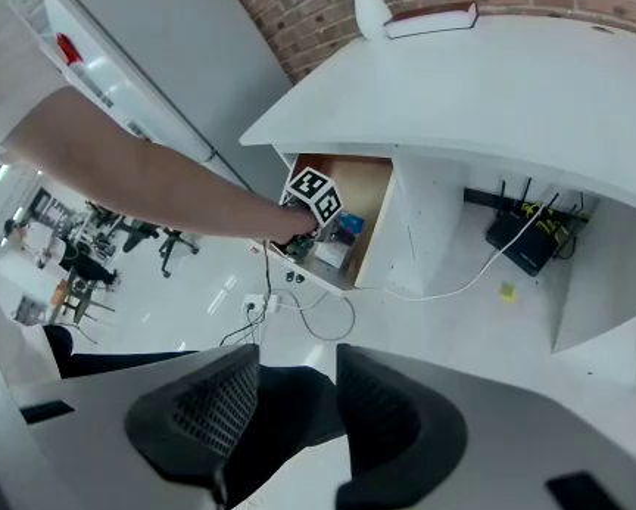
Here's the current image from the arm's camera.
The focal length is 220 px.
Less than 30 cm from the camera: is that where pixel (421, 347) is? Return JSON.
Answer:
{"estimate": false}
Looking at this photo, what's the depth of pixel (124, 282)? In cm, please. Return JSON.
Answer:
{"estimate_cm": 223.3}
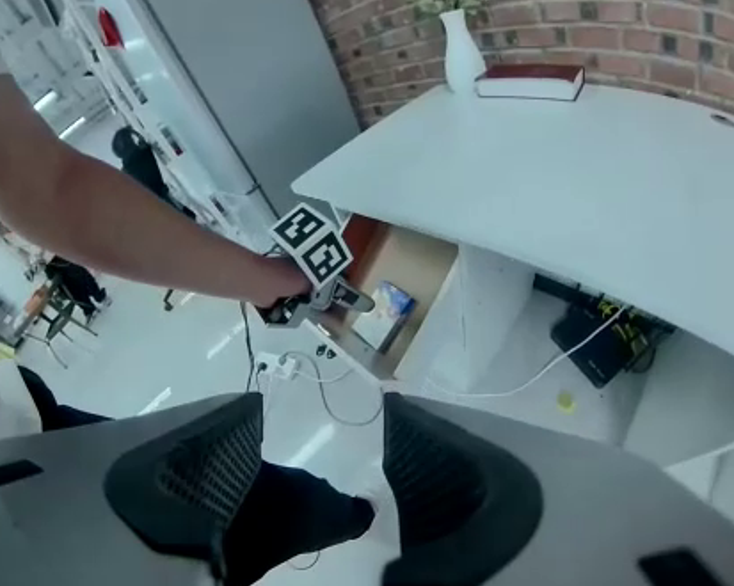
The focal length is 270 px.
Less than 40 cm from the camera: is that where the vase at (461, 55) is? Return JSON.
Answer:
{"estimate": false}
Looking at this photo, what's the depth of the drawer at (407, 272)? In cm, please. Return JSON.
Answer:
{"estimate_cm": 62.2}
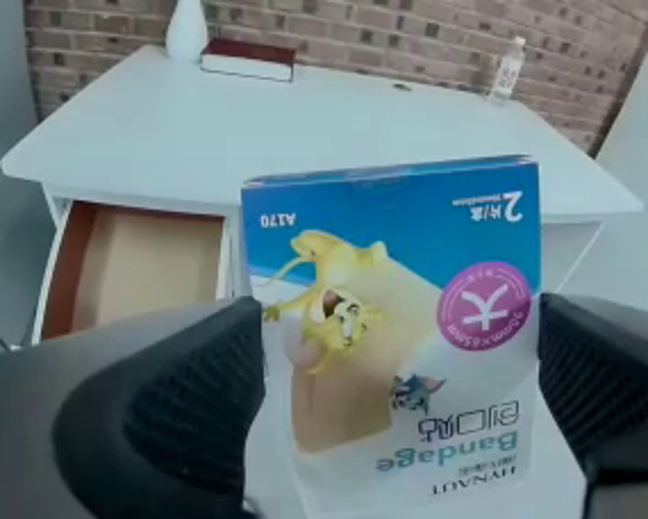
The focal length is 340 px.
Less than 20 cm from the camera: is that where the small bandage packet at (399, 360) is? Return JSON.
Answer:
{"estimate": true}
Looking at this photo, what's the depth of the drawer at (137, 262)? In cm, please. Return JSON.
Answer:
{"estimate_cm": 69.3}
